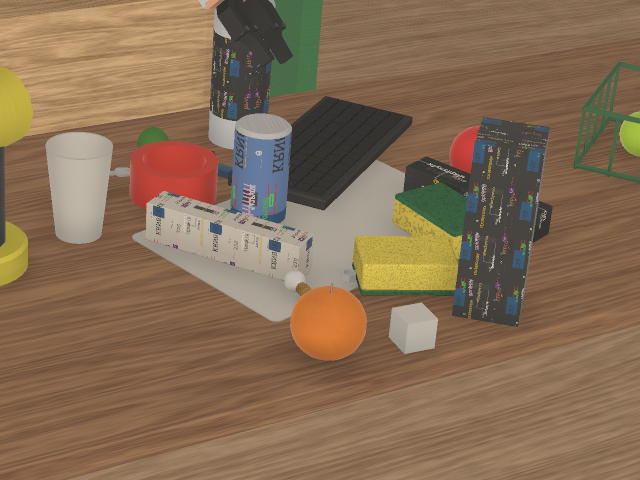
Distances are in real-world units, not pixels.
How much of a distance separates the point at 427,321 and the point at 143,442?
335mm

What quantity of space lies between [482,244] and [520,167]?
0.099 m

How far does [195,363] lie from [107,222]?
318mm

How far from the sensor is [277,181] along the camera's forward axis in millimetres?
1911

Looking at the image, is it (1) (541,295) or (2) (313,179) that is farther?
(2) (313,179)

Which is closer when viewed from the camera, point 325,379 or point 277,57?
point 277,57

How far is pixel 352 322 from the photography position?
5.440ft

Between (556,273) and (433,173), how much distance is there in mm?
215

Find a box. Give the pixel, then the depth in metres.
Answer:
(500, 220), 1.730 metres

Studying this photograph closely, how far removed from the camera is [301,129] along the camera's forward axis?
2.157 metres

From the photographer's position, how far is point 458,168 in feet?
6.757

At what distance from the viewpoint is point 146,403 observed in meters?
1.599

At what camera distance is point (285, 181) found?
6.311 feet

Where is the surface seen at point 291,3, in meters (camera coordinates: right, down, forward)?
(-0.053, -0.441, 3.075)

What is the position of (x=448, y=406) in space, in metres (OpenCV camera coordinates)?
(0.247, 0.320, 3.176)

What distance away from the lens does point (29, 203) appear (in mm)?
1952

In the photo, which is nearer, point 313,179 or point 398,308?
point 398,308

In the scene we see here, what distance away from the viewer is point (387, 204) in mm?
2019
